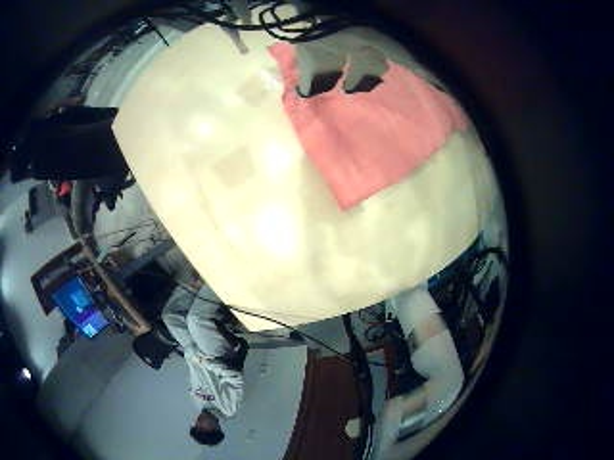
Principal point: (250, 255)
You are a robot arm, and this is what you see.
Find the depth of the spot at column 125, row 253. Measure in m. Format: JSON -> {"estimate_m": 1.912}
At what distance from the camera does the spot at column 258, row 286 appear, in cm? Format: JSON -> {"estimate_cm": 30.3}
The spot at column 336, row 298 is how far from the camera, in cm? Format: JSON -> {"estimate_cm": 25.5}
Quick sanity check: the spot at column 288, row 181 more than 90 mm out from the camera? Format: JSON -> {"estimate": true}
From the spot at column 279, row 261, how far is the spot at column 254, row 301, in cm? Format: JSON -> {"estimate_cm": 13.2}
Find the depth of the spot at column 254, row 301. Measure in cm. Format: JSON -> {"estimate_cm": 33.1}
